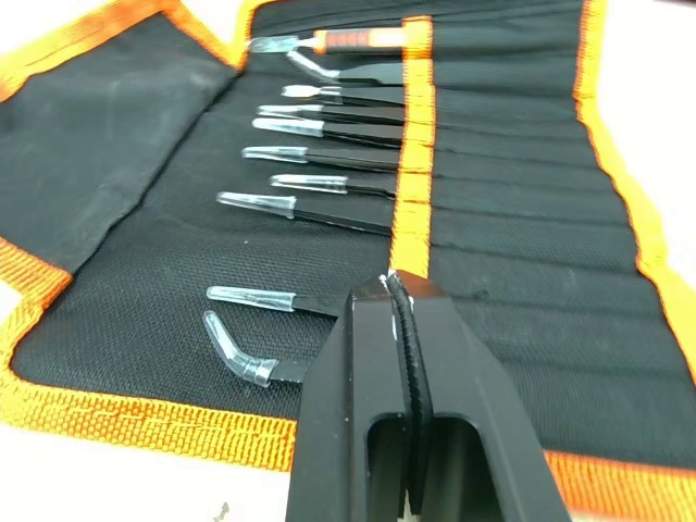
Of the surface at x=544, y=109 and the surface at x=427, y=272, the more distant from the viewpoint is the surface at x=544, y=109.
The depth gap between the surface at x=223, y=244 and the farther surface at x=356, y=116 is 1.4 inches.
The surface at x=585, y=348 has a depth from the camera of 4.1 inches.
The camera is separated from the surface at x=417, y=249 by 4.9 inches.
The distance from the surface at x=223, y=244 to the surface at x=544, y=109 is 5.4 inches.
The actual distance between the surface at x=585, y=348 and the surface at x=417, y=249 is close to 2.0 inches.
